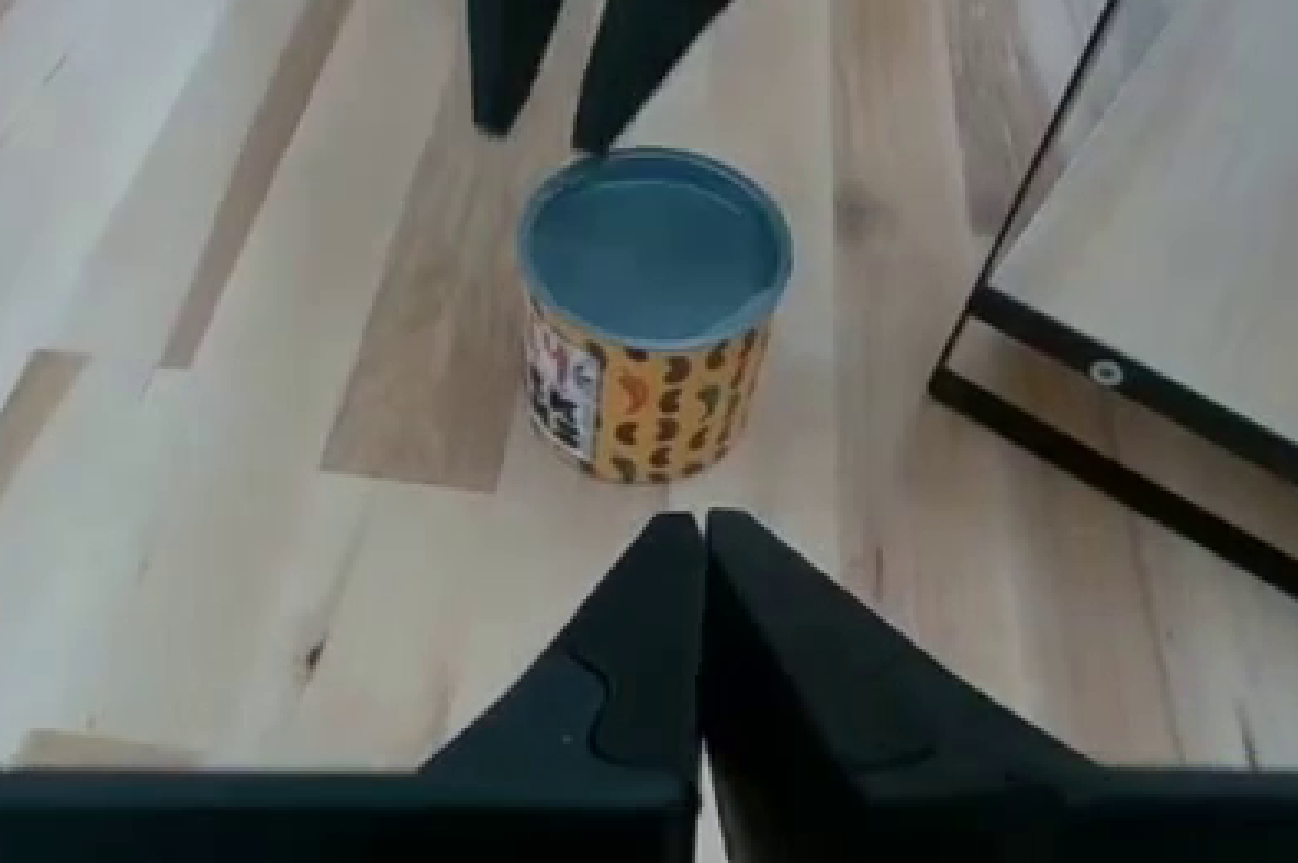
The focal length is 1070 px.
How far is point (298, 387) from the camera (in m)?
0.301
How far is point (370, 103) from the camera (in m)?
0.378
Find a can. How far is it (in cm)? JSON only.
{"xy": [660, 304], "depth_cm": 24.3}
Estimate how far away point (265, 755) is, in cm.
23.5
